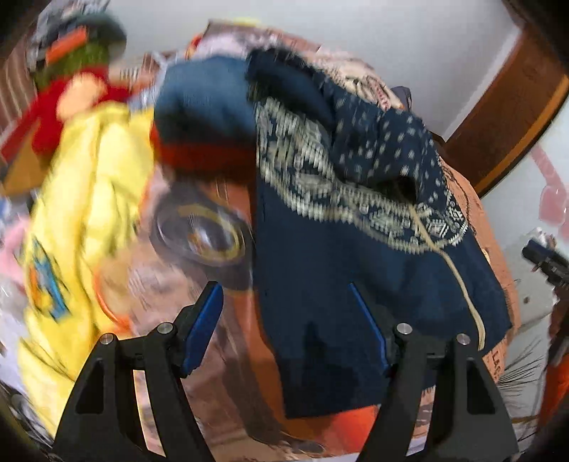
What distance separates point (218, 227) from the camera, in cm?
about 25.1cm

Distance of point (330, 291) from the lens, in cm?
about 18.7cm

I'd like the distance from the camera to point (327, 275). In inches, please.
about 7.6in

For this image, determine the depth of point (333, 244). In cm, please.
about 21.1cm

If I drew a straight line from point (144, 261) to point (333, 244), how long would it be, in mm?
about 196mm

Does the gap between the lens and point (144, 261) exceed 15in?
no

